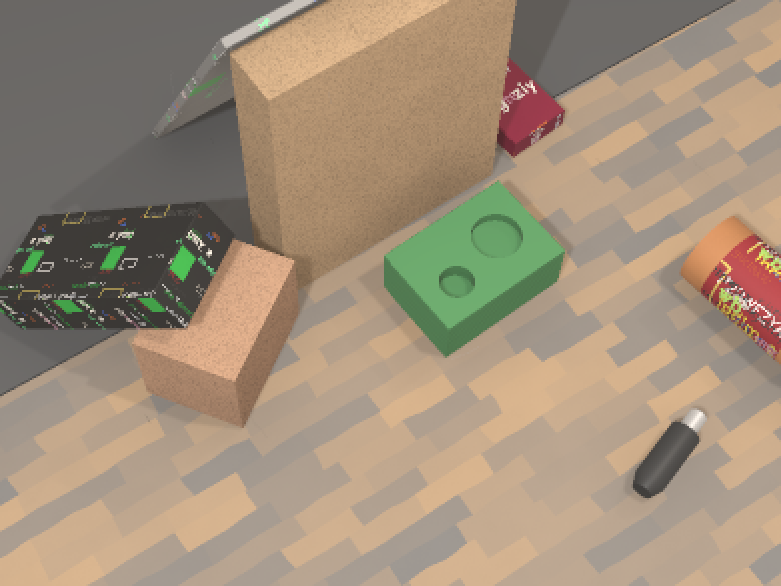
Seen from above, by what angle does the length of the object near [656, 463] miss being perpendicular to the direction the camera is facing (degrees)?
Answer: about 52°
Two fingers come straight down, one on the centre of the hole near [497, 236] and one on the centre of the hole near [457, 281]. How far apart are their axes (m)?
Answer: about 0.04 m
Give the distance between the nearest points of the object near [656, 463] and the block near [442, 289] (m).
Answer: about 0.10 m
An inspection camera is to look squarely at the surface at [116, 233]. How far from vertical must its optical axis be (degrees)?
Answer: about 35°
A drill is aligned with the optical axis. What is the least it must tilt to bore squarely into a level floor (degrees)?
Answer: about 30°
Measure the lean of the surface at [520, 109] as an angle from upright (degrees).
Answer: about 90°
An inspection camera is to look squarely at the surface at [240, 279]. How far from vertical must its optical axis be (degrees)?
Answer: about 0°
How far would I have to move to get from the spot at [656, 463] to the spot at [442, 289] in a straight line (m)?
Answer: about 0.14 m
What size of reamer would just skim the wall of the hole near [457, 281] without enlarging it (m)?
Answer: about 0.02 m
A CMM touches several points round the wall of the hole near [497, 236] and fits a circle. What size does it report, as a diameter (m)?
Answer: about 0.03 m
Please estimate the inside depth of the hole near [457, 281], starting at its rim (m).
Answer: about 0.01 m
